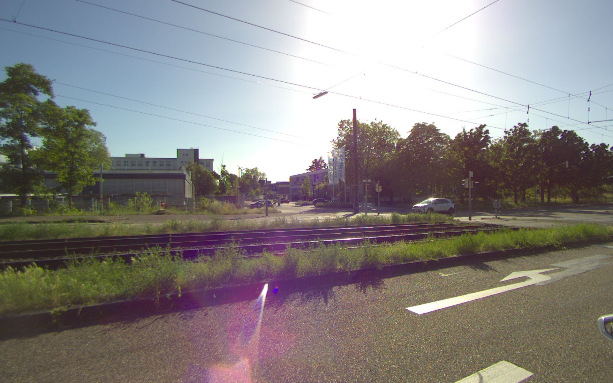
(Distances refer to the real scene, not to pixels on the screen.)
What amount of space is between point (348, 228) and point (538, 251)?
23.9 ft

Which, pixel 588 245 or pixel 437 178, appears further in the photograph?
pixel 437 178

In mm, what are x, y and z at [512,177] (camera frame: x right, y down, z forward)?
(35017, -2691, 53925)

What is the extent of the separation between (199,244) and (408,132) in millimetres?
47242

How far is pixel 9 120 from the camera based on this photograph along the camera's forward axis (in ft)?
72.8

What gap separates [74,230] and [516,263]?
1260 centimetres

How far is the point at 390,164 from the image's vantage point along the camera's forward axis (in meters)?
50.1

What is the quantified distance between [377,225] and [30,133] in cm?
2411

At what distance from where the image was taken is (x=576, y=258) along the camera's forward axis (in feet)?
25.3

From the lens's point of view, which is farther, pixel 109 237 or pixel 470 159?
pixel 470 159

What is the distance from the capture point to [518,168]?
5197 cm

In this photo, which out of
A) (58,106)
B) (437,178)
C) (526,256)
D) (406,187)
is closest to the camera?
(526,256)

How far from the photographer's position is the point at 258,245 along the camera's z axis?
29.1ft

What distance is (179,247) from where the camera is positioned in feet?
27.5

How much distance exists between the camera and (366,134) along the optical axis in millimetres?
63045

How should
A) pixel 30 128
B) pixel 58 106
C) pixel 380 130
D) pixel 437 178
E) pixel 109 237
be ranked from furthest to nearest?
pixel 380 130 → pixel 437 178 → pixel 30 128 → pixel 58 106 → pixel 109 237

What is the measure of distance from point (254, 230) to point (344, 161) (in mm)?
52655

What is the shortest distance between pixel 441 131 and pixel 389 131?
45.7ft

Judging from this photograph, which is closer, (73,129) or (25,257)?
(25,257)

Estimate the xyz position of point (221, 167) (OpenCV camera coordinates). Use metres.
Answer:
(-8.93, -2.56, 32.17)

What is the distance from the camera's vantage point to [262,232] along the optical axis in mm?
12190

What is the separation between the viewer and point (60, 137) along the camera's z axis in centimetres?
2383

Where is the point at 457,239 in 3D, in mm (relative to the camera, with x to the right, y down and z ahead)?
(3656, 1083, 7737)
